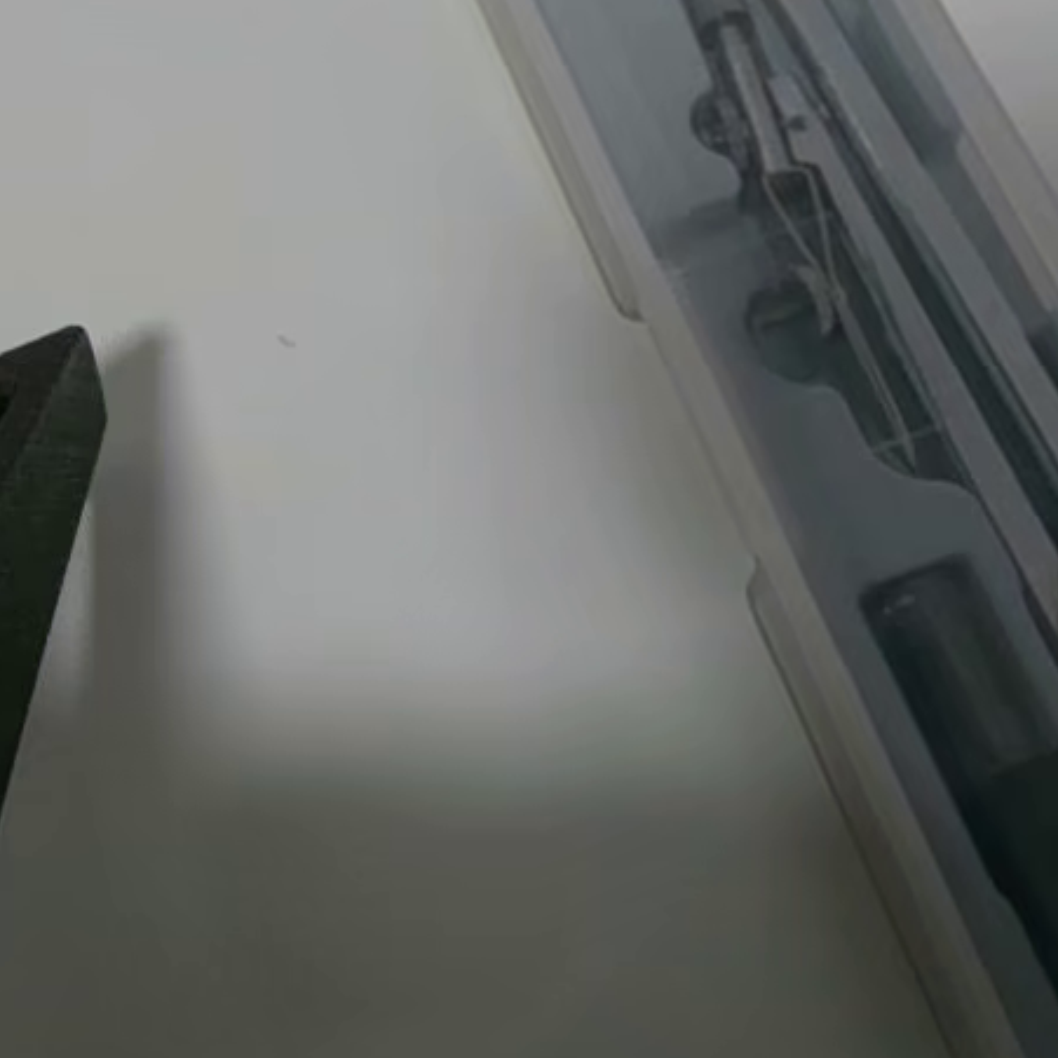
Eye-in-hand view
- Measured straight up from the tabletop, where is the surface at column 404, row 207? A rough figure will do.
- 0 cm
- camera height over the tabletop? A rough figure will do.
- 13 cm
